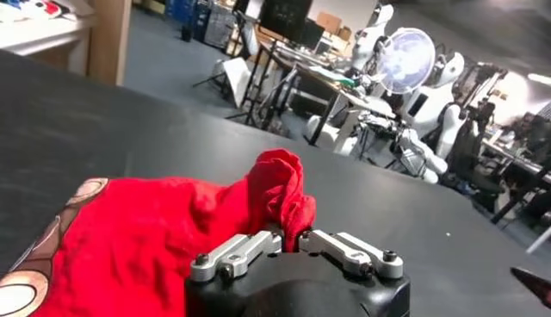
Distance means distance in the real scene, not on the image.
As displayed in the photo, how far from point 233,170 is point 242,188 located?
0.19 meters

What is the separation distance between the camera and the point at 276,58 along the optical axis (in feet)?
7.57

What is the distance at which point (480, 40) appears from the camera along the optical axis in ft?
19.74

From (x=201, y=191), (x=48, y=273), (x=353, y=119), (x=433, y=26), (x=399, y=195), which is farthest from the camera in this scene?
(x=433, y=26)

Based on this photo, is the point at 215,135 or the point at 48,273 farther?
the point at 215,135

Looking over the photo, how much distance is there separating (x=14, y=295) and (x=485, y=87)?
8.964ft

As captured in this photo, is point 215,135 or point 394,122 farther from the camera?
point 394,122

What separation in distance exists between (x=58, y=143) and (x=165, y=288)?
250 millimetres

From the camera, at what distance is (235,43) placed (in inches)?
222.40

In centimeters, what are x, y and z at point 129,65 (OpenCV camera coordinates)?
(-160.1, -102.0, 306.4)

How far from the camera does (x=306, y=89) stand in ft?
13.33

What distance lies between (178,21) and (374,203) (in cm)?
755.2

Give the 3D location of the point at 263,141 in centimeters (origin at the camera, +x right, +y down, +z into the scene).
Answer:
(-2.7, -3.7, 58.4)

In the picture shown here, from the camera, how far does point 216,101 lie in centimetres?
314.5

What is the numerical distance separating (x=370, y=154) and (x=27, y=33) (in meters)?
3.38

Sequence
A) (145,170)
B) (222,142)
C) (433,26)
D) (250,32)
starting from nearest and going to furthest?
(145,170), (222,142), (250,32), (433,26)

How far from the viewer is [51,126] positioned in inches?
14.33

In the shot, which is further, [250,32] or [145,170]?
[250,32]

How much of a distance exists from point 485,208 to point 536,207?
34.65 inches

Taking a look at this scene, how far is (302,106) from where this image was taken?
4075mm

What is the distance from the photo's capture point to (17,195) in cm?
26.2

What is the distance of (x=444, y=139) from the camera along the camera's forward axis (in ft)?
5.80

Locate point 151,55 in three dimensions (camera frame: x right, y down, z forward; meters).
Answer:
(-1.653, -1.370, 3.710)
